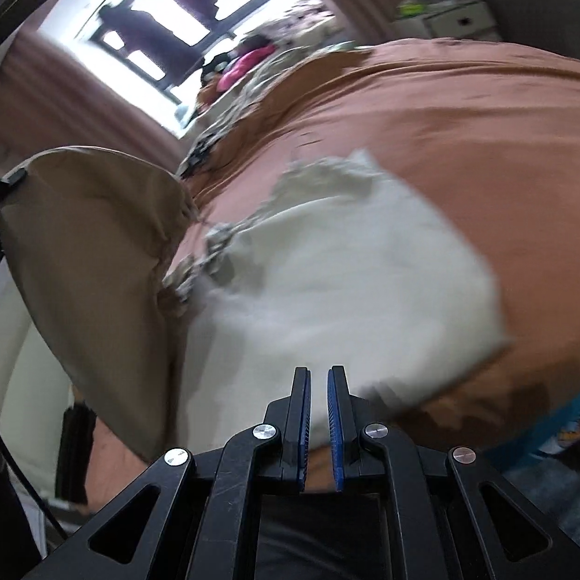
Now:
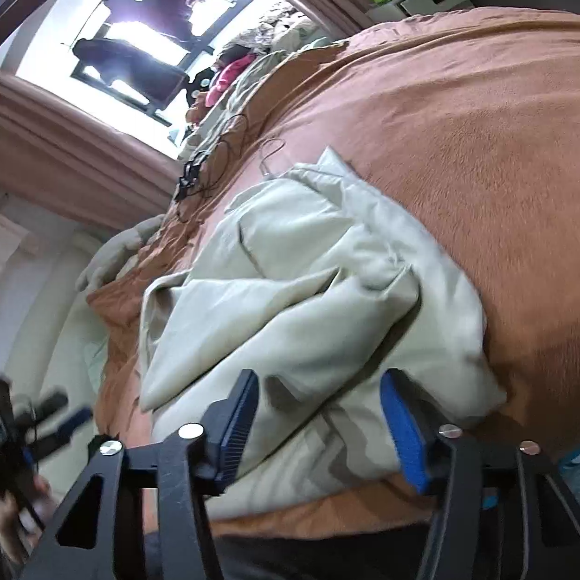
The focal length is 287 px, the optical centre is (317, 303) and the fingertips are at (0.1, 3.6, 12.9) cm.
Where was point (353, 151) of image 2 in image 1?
[385, 154]
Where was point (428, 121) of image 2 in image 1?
[455, 141]
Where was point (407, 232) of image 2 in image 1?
[437, 223]
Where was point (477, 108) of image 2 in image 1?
[499, 138]
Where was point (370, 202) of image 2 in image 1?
[404, 194]
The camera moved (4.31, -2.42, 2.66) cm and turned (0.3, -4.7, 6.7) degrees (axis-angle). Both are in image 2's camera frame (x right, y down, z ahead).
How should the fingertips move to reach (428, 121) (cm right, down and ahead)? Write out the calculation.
Same point in image 1: (455, 141)
Lens distortion: too large to triangulate
Depth by eye ≈ 18.6 cm
Right of the camera ≈ 9.0 cm
Down from the camera ≈ -14.9 cm
Offset = (right, down, depth) - fingertips = (9.0, -14.9, 18.6) - (0.1, 3.6, 12.9) = (8.9, -18.5, 5.7) cm
Between the fingers? no
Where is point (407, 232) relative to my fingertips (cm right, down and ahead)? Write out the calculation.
Same point in image 1: (437, 223)
Lens distortion: too large to triangulate
Depth by eye ≈ 13.8 cm
Right of the camera ≈ 4.6 cm
Down from the camera ≈ -3.6 cm
Offset = (right, down, depth) - fingertips = (4.6, -3.6, 13.8) - (0.1, 3.6, 12.9) = (4.5, -7.2, 0.9) cm
Between the fingers? no
